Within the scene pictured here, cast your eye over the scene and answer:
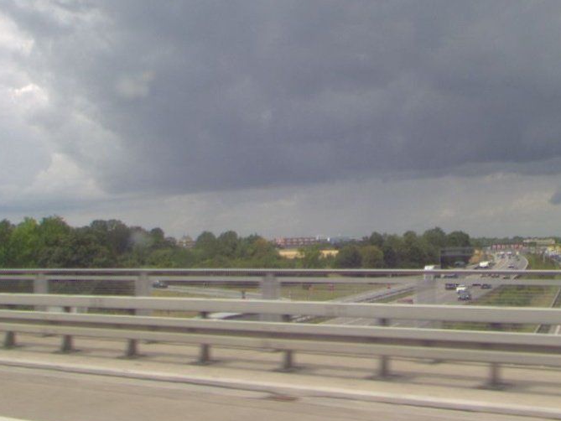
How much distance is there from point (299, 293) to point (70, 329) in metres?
3.39

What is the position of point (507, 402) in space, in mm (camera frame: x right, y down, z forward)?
(2224, 1803, 7827)

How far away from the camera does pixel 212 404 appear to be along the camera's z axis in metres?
8.38

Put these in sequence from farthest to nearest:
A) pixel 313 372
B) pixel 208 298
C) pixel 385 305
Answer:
1. pixel 208 298
2. pixel 313 372
3. pixel 385 305

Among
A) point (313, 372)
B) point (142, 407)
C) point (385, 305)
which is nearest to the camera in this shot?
point (142, 407)

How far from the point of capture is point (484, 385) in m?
8.58

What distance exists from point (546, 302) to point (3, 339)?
8910mm

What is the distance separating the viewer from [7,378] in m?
10.4

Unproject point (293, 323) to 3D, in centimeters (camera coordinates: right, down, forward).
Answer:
(16, 128, 965)

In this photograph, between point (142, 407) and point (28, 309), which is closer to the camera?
point (142, 407)

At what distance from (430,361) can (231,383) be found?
7.86 ft

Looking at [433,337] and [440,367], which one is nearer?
[433,337]

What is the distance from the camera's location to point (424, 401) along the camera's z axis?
8.05 meters

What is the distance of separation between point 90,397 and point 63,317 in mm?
3280

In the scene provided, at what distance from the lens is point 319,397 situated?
8.70 m

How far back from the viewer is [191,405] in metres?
8.41

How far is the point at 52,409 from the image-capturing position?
817 centimetres

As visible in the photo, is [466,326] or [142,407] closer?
[142,407]

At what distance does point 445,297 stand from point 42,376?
16.9 ft

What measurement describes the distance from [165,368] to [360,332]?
283 centimetres

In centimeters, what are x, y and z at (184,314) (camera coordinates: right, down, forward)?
(-141, 151, 1236)

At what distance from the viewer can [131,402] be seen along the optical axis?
853 centimetres

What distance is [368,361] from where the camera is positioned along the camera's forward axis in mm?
10260
